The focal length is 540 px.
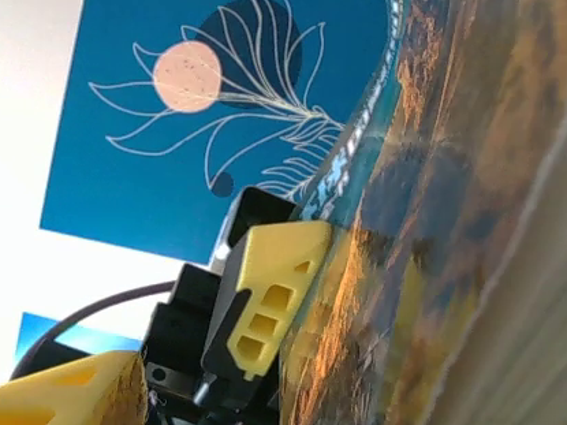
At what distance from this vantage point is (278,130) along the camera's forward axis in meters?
0.744

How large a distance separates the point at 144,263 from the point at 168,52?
0.303 metres

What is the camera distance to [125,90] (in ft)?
2.510

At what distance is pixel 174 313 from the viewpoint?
0.812 feet

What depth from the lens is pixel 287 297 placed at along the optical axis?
0.676 ft

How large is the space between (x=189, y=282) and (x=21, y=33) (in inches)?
27.25

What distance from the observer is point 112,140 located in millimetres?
769

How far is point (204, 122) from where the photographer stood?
75.5 cm

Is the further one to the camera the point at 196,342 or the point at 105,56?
the point at 105,56

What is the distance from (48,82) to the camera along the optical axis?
77.6 centimetres

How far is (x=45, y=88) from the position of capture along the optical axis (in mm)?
777

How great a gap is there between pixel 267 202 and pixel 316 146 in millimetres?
447

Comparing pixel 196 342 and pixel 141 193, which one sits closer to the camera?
pixel 196 342

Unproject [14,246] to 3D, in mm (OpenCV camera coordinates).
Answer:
(-400, 50, 788)

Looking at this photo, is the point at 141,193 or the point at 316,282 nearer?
the point at 316,282

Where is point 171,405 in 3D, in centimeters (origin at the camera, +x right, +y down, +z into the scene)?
(-4.9, 8.4, 23.6)

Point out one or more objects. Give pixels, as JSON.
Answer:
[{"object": "cover", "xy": [452, 200]}]

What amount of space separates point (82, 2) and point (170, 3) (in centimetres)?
13.3
